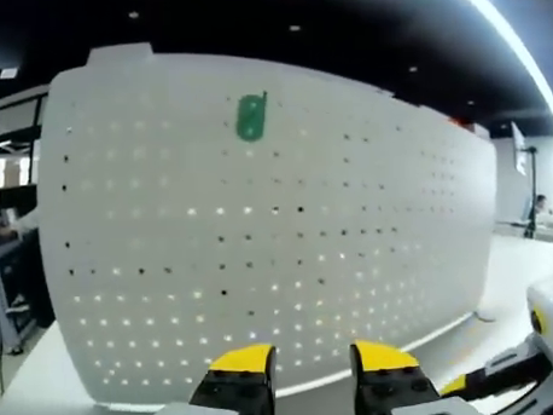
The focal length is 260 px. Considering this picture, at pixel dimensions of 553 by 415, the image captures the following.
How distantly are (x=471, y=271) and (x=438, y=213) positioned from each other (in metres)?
0.182

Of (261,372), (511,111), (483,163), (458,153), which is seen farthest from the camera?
(511,111)

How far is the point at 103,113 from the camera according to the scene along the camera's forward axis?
183 millimetres

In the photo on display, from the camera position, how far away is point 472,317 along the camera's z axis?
38.2 centimetres

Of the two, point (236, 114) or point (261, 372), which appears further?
point (236, 114)

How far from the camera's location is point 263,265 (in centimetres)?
24.2

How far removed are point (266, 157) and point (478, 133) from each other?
17.326 feet

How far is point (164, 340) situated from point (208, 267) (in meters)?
0.091

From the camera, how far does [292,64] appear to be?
2712 millimetres

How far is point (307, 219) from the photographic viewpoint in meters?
0.252

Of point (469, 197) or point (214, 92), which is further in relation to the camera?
point (469, 197)

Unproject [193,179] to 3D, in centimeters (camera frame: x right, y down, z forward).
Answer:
(-7.3, -2.5, 21.6)

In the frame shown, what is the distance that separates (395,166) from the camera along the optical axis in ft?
0.936

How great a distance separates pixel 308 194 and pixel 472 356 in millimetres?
369

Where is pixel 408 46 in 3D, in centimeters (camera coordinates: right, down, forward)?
(138.8, -183.7, 217.1)

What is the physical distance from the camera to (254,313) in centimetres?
24.1

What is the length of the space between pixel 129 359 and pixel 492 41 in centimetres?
354.5

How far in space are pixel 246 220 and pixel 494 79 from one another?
406.0 centimetres

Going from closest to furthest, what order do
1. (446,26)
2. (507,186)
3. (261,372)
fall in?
(261,372)
(446,26)
(507,186)

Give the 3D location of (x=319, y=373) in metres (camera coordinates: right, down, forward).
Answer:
(0.049, 0.209, 0.274)

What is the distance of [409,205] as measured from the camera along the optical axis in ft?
0.978

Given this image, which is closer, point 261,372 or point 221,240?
point 261,372

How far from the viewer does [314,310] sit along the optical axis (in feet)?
0.863
